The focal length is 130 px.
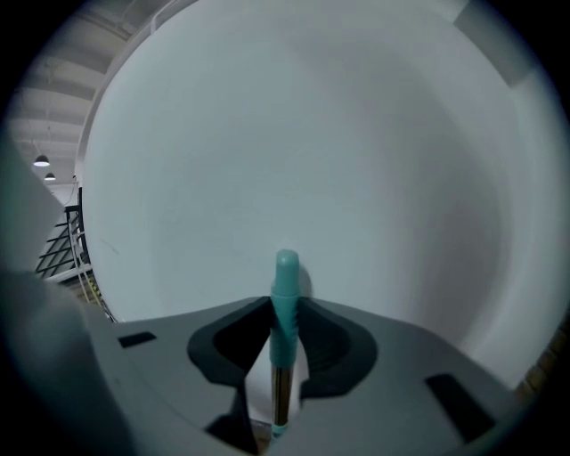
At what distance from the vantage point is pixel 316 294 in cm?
9.9

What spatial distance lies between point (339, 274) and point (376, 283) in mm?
32

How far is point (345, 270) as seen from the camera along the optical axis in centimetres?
9.4

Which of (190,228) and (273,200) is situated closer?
(273,200)

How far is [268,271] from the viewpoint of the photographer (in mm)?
107

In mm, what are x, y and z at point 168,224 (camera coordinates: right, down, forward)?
(-137, -4, 128)

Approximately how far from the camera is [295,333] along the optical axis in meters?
0.098

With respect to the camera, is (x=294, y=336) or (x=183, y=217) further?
(x=183, y=217)

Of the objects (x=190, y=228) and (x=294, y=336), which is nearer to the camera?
(x=294, y=336)

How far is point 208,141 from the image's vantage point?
10.4cm

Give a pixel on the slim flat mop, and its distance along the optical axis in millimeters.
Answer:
[286,286], 96 millimeters

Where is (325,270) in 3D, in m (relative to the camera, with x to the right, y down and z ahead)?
(0.030, 0.032, 0.097)

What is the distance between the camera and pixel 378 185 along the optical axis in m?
0.082

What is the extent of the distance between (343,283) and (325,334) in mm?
42

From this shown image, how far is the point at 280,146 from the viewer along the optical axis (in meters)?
0.092

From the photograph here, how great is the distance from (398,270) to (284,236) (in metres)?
0.095

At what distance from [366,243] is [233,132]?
0.141 metres

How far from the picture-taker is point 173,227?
0.415 feet
